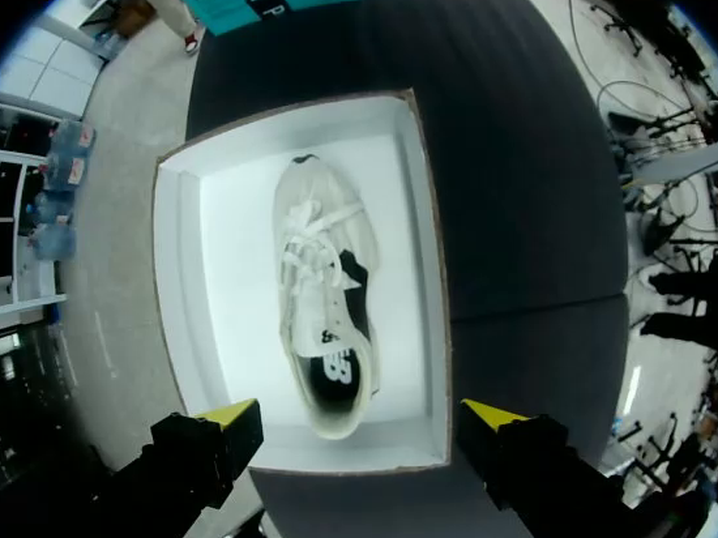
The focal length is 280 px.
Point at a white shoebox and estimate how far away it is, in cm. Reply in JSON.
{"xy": [218, 182], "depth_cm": 31.7}
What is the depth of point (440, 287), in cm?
22.1
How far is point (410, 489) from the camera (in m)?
0.364
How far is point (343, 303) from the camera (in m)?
0.240
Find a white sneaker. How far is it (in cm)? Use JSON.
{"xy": [328, 257], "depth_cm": 24.3}
